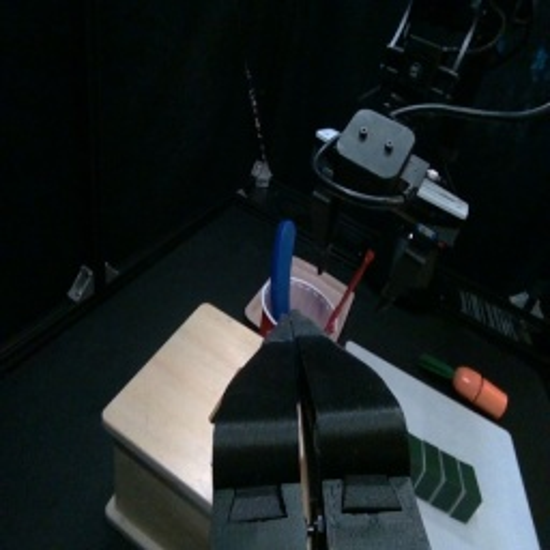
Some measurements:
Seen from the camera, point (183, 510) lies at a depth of 246 millimetres.
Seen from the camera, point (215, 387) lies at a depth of 280 millimetres.
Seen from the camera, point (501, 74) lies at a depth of 713 millimetres.
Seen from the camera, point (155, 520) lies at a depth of 267 millimetres.
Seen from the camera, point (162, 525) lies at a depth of 266 millimetres.
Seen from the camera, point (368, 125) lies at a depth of 248 millimetres.
